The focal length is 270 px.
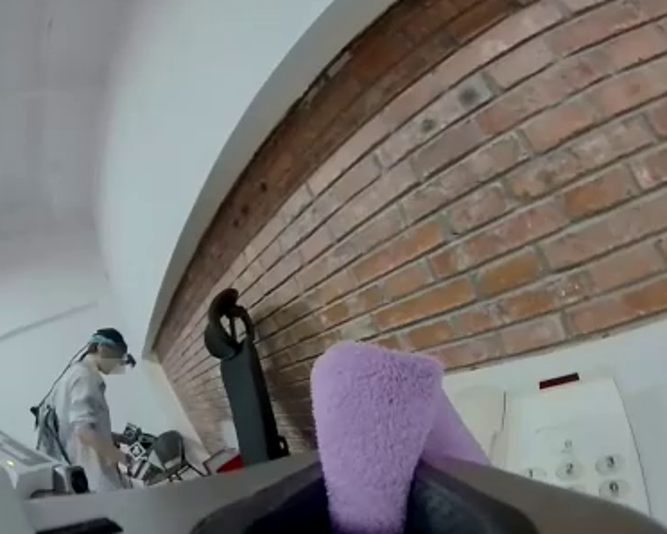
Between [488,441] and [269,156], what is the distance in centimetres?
78.1

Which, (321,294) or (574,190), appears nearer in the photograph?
(574,190)

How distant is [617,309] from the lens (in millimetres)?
283

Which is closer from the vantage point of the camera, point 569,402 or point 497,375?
point 569,402

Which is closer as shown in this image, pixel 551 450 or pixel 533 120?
pixel 551 450

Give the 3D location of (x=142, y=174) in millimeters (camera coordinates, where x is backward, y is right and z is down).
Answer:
(-1099, -845, -429)

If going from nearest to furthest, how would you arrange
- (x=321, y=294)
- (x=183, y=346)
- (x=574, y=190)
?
(x=574, y=190) < (x=321, y=294) < (x=183, y=346)

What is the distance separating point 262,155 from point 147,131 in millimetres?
648

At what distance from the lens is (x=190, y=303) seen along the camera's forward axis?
4.467ft

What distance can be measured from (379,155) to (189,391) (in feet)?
7.34

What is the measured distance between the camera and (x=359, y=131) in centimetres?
54.8

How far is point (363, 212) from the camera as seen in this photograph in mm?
575

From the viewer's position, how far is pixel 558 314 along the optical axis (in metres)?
0.35

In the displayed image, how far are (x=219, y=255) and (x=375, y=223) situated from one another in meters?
0.70

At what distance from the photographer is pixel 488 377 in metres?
0.40

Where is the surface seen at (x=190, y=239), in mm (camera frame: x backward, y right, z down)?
(-966, -521, -112)

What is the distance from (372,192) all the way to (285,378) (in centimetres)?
69.6

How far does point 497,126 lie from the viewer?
378 mm

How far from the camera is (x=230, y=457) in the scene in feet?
4.15

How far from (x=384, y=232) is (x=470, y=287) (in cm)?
20.4

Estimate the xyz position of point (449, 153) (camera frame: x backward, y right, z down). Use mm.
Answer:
(-438, 194, -204)

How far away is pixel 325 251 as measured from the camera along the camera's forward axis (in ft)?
2.19

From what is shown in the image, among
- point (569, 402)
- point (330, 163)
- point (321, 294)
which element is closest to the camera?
point (569, 402)
